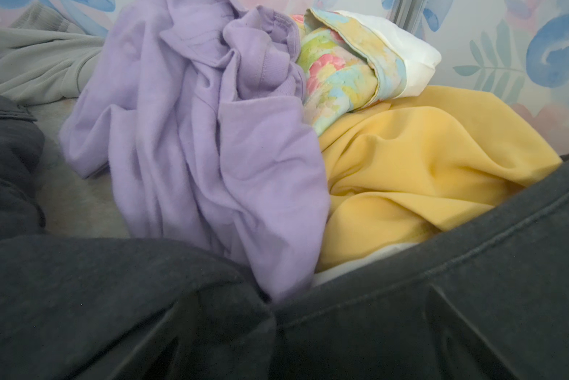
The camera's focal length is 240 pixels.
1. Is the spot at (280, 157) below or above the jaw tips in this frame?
above
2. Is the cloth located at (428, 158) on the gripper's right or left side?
right
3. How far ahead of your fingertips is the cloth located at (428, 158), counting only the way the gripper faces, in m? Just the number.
0.091
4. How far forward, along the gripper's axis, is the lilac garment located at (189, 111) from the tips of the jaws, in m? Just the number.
0.092
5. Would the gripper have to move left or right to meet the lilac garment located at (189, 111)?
left
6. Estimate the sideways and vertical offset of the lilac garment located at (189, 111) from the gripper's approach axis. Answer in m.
0.077 to the left; 0.044 up
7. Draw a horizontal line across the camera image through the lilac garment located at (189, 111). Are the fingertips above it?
no
